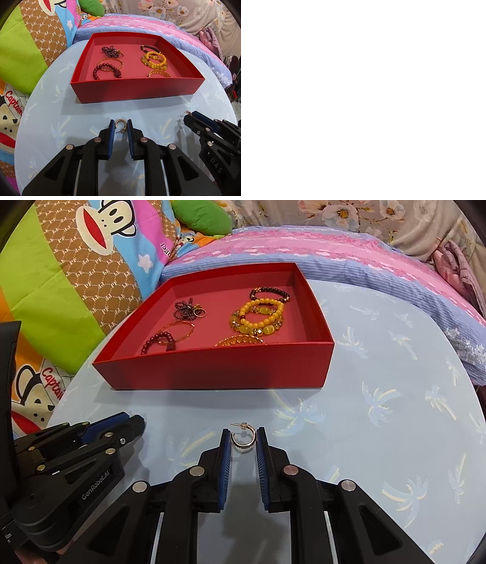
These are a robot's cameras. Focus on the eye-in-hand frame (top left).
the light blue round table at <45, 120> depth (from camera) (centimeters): 12
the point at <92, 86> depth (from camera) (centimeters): 12
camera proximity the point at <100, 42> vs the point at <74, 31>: point at <100, 42>
